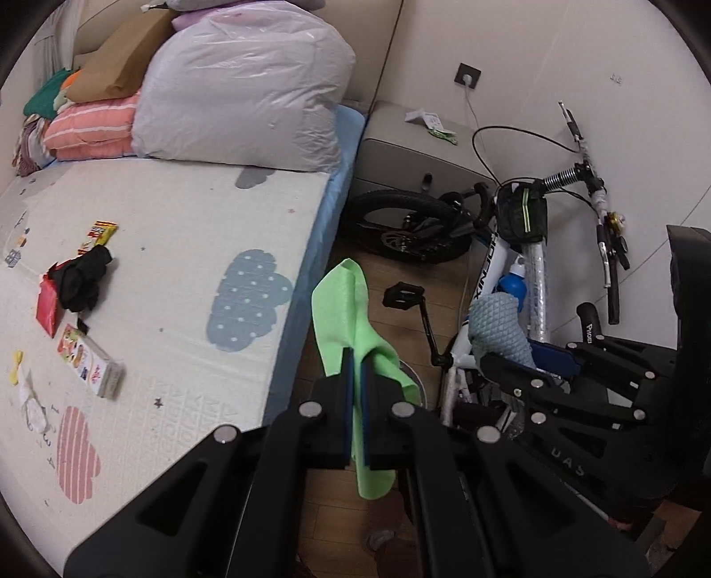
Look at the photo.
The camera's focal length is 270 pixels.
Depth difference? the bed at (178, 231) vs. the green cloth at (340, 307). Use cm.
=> 26
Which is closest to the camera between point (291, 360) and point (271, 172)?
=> point (291, 360)
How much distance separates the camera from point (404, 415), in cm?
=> 8
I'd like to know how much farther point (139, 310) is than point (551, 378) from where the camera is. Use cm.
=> 19
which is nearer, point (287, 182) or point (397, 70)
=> point (287, 182)
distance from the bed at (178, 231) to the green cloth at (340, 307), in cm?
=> 40
